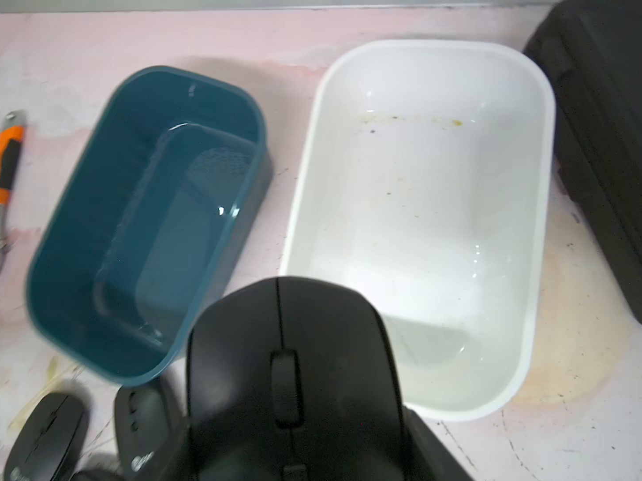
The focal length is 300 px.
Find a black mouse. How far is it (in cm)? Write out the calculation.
Position in the image: (49, 441)
Edge pixels: (17, 436), (75, 462)
Apparent size = √((75 − 17)² + (462 − 436)²) = 64 px
Physical size ≈ 6.0 cm
Depth = focal length × physical size / apparent size = 300 × 6.0 / 64 = 28.1 cm
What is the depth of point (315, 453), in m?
0.07
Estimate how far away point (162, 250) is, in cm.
30.8
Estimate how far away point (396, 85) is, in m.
0.25
